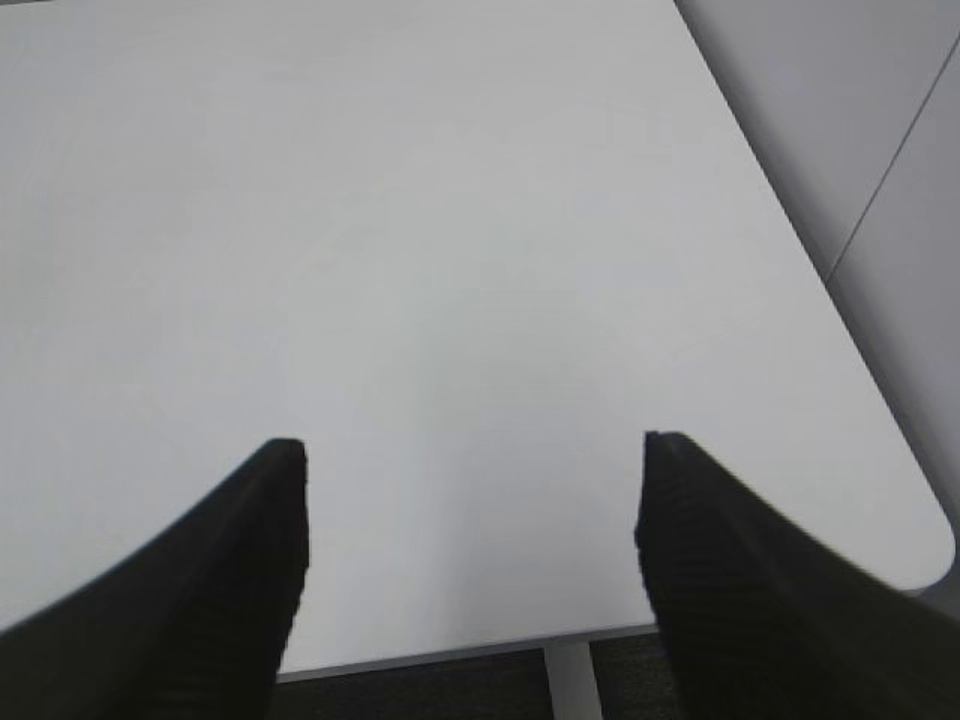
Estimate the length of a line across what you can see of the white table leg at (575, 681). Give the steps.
Actual span ≈ 5.9 cm
Edge pixels: (550, 686), (594, 678)
Span in the image = √((594 − 550)² + (686 − 678)²) = 45 px
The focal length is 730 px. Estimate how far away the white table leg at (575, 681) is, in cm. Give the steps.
Depth = focal length × actual span / span in the image = 730 × 5.9 / 45 = 95.7 cm
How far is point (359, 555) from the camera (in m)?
0.347
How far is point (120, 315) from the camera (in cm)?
43.0
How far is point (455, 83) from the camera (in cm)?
55.5
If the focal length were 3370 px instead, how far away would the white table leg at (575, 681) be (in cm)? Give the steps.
Depth = focal length × actual span / span in the image = 3370 × 5.9 / 45 = 441.8 cm
